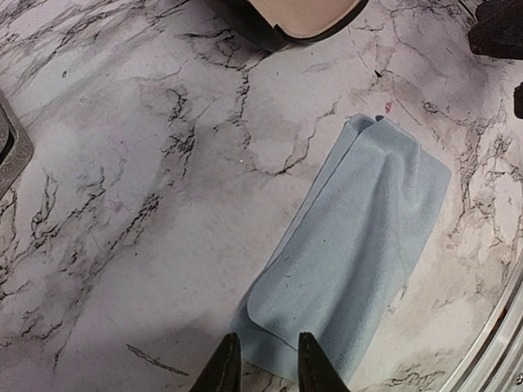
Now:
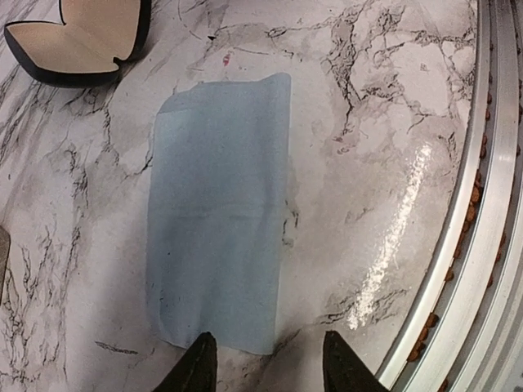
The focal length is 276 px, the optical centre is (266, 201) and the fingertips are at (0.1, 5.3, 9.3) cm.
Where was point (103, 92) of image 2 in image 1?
[245, 52]
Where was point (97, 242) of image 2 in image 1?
[183, 228]
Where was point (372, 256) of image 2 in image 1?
[437, 339]
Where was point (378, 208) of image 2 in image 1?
[454, 303]
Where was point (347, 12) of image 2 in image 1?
[478, 122]
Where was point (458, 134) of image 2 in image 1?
[512, 264]
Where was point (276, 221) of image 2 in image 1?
[393, 290]
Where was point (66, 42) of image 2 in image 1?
out of view
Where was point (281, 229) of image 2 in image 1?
[392, 297]
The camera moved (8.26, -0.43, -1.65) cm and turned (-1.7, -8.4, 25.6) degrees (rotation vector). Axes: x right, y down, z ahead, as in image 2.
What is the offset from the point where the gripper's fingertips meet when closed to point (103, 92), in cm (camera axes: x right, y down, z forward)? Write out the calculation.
Same point in image 1: (245, 52)
Lens distortion: too large to triangulate
Depth by eye ≈ 15.4 cm
Right of the camera ≈ -11.0 cm
Down from the camera ≈ -7.3 cm
From the fingertips = (right, down, depth) - fingertips = (-11.0, -7.3, 15.4) - (0.1, 5.3, 9.3) = (-11.1, -12.6, 6.1) cm
Between the fingers? no
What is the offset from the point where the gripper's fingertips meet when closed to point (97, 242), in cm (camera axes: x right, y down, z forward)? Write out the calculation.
Same point in image 1: (183, 228)
Lens distortion: too large to triangulate
Depth by eye ≈ 13.3 cm
Right of the camera ≈ -9.4 cm
Down from the camera ≈ 2.2 cm
From the fingertips = (right, down, depth) - fingertips = (-9.4, 2.2, 13.3) - (0.1, 5.3, 9.3) = (-9.5, -3.1, 4.0) cm
Between the fingers? no
